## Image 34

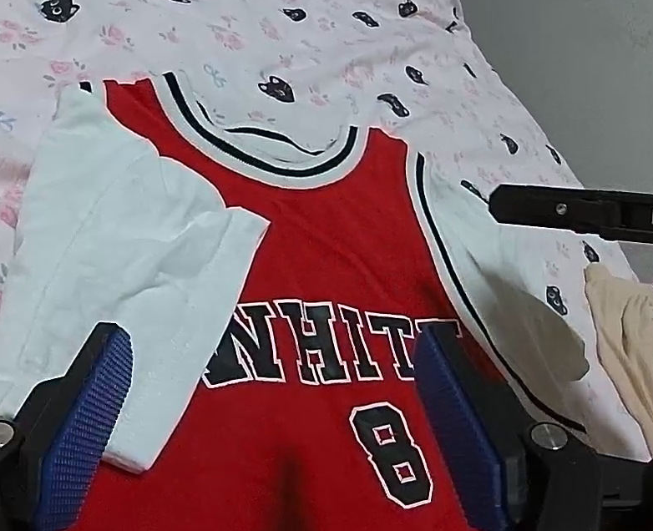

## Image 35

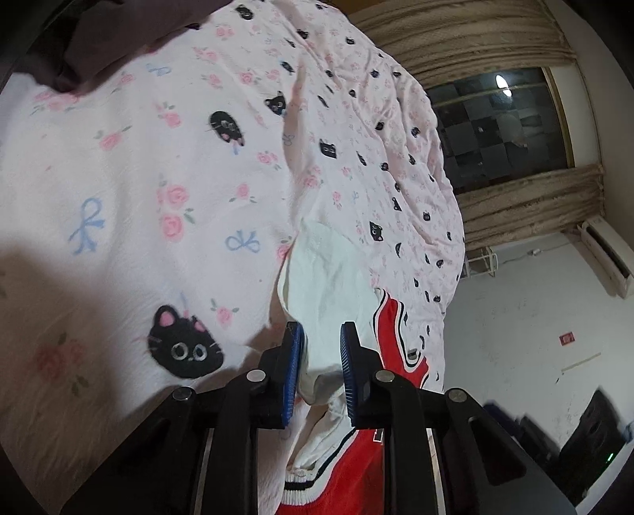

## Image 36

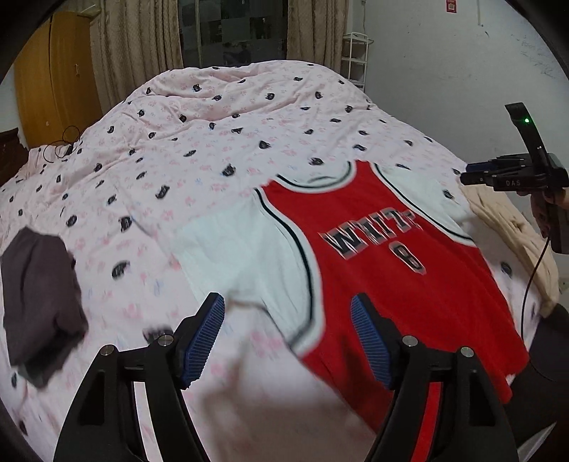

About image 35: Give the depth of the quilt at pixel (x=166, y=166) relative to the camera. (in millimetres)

86mm

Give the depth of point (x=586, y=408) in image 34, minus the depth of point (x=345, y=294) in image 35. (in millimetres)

153mm

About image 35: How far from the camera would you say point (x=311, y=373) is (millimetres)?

116mm

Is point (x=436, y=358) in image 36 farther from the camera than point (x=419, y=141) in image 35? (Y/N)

N

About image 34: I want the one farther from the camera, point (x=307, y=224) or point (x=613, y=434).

point (x=613, y=434)

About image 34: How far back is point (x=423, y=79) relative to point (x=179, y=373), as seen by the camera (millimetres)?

378mm

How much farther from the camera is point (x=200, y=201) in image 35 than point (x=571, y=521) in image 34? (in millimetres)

41mm

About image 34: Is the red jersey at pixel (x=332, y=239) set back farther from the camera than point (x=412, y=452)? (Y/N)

Y

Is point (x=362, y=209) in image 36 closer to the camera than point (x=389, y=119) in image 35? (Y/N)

Y

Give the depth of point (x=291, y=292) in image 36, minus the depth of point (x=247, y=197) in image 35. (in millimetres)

68mm

